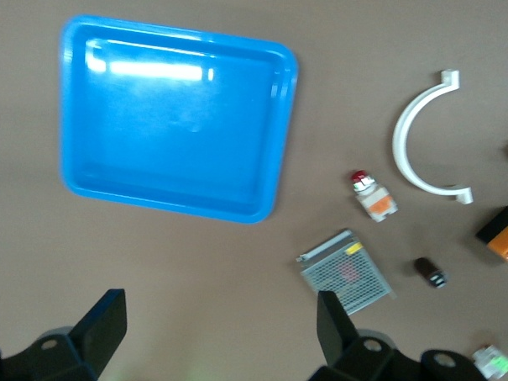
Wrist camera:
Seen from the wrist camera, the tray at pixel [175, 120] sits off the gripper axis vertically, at 131 millimeters up.
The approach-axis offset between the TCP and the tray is 350 millimeters.
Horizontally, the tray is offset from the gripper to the left.
